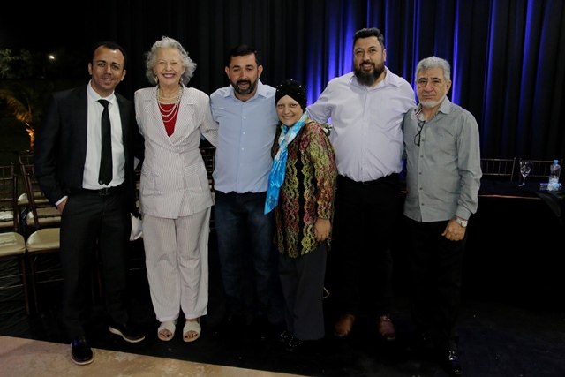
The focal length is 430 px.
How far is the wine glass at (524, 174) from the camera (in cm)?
333.6
